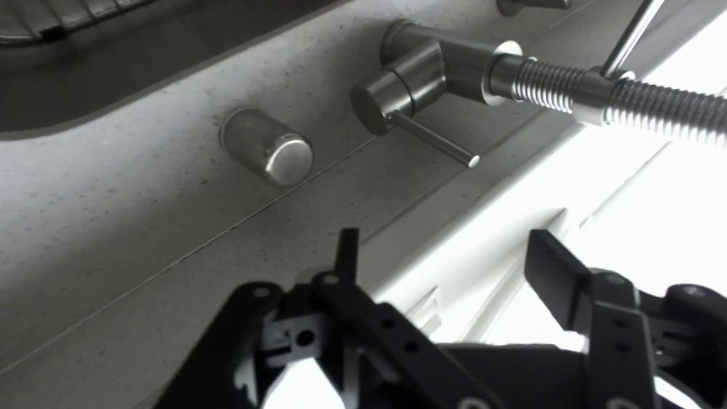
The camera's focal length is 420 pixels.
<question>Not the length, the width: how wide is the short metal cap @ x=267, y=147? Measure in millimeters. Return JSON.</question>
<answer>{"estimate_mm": 40}</answer>
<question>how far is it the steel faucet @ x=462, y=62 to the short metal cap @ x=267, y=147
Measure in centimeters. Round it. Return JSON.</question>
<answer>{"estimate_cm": 16}</answer>
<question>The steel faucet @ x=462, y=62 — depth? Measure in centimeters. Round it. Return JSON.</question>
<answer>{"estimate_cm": 31}</answer>
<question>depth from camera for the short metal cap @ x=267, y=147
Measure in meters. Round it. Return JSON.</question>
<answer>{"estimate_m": 0.28}</answer>
